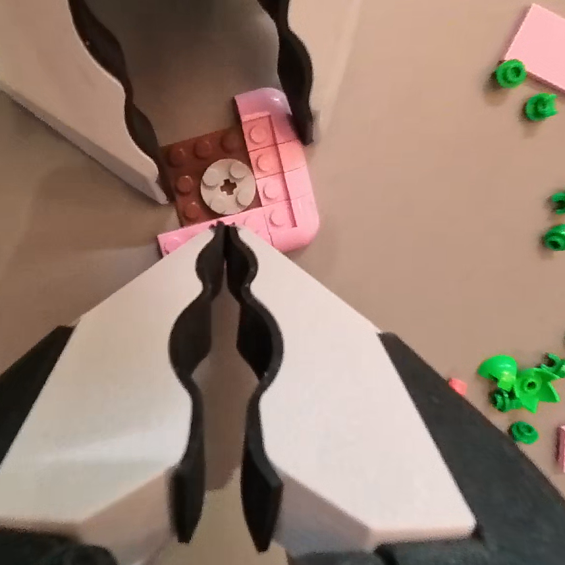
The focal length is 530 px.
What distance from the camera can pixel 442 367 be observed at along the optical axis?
184 millimetres

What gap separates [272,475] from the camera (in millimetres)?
71

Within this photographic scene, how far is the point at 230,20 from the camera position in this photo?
146 mm

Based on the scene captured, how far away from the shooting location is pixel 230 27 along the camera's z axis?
147mm

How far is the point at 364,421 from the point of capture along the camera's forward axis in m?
0.079

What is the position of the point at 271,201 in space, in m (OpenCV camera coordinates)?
(-0.004, -0.024, 0.156)

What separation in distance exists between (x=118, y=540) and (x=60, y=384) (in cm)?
2.6

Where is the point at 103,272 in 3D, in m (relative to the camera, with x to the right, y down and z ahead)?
(-0.057, -0.004, 0.160)

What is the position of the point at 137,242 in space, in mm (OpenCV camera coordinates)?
(-46, -13, 159)

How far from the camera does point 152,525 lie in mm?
69

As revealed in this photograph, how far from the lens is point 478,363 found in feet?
0.606

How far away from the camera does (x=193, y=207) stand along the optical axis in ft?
0.506

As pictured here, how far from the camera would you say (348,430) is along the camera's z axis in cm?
7.8
